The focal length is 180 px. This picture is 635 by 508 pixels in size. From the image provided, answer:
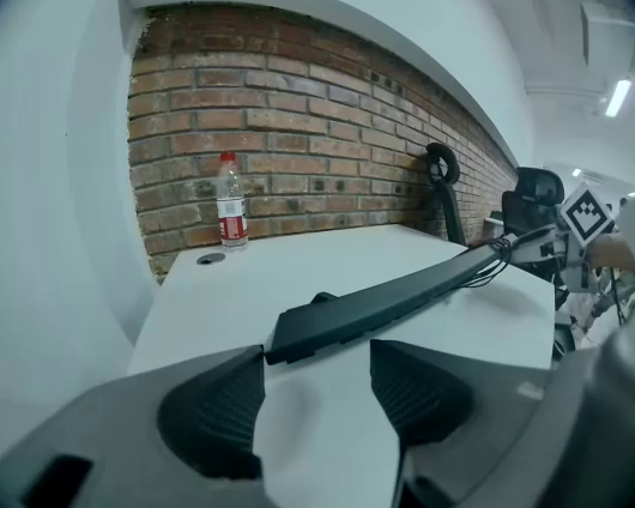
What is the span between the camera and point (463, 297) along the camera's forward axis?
25.6cm

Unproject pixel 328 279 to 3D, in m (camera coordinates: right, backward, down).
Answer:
(0.020, -0.309, 0.044)

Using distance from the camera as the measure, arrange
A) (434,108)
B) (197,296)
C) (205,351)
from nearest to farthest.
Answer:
(205,351), (197,296), (434,108)

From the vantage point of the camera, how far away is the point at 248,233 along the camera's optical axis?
1.596 feet

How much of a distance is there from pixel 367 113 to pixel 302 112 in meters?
0.240

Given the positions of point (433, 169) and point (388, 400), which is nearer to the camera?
point (388, 400)

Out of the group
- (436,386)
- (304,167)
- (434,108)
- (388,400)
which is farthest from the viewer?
(434,108)

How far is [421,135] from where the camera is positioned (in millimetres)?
663

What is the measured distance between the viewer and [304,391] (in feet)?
0.436

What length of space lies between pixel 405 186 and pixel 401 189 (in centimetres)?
2.9

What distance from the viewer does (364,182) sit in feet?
2.000

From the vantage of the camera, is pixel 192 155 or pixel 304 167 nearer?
pixel 192 155

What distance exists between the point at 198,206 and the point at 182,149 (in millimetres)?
148

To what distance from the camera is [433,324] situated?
207 mm

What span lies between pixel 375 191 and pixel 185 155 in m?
0.609

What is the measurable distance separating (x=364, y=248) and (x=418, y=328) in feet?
0.905

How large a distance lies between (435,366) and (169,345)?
0.244 meters

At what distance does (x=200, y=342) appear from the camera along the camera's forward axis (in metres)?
0.170

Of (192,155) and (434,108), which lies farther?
(434,108)

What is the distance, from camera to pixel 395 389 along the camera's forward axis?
0.217ft

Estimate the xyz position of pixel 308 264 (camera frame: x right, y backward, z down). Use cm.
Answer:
(-1.8, -36.6, 2.1)

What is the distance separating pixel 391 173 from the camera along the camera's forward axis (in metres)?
0.651

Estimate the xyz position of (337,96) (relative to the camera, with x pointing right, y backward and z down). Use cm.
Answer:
(6.3, -45.9, -48.6)
